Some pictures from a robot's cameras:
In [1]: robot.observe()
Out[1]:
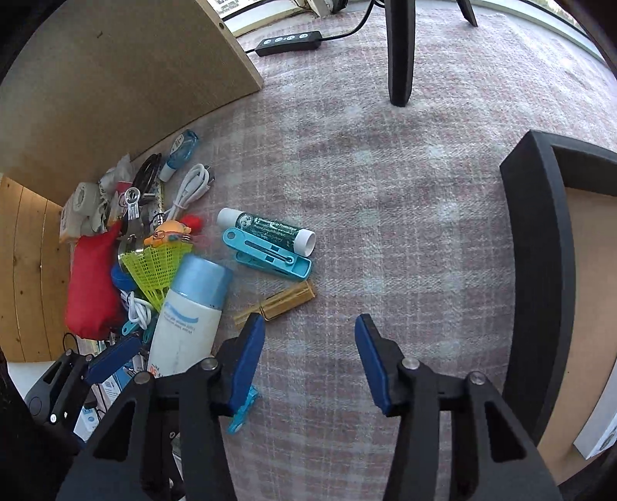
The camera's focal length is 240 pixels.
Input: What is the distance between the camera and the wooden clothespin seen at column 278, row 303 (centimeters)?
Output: 13.9 centimetres
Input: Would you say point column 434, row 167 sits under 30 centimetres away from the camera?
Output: yep
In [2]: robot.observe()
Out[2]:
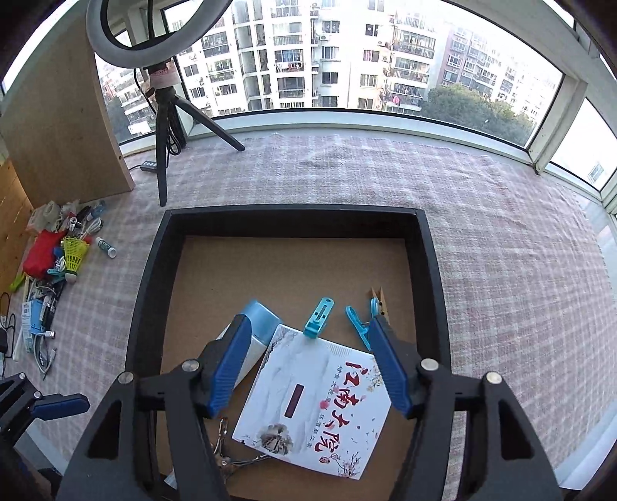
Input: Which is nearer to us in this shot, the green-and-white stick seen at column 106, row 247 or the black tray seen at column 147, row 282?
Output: the black tray
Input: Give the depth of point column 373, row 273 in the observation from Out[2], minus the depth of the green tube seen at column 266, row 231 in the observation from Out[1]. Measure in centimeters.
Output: 12.7 centimetres
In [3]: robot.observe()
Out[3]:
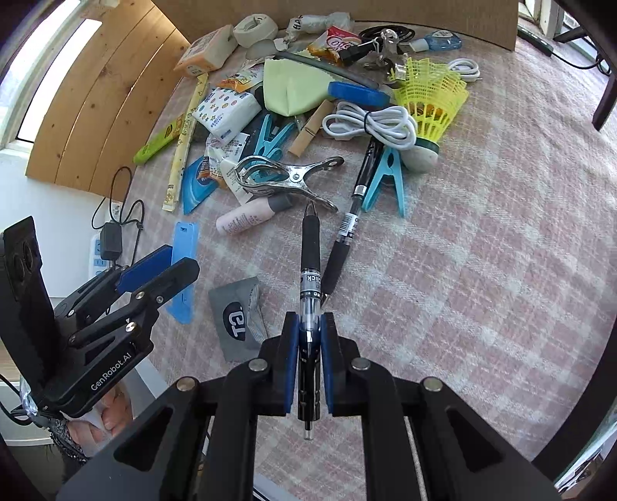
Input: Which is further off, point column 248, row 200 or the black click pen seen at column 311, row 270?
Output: point column 248, row 200
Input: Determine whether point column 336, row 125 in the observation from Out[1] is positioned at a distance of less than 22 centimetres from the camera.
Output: yep
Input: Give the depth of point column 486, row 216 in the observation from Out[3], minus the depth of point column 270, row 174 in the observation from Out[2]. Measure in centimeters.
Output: -22.1 centimetres
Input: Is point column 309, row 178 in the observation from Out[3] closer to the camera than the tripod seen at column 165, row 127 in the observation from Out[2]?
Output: yep
